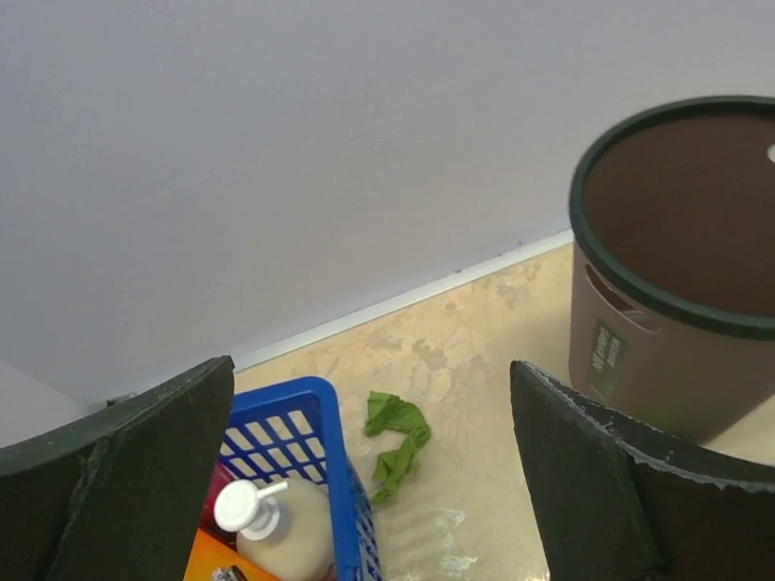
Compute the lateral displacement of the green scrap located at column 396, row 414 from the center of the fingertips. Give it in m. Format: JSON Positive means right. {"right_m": 0.011}
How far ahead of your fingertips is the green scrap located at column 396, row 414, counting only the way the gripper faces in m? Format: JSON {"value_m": 0.158}
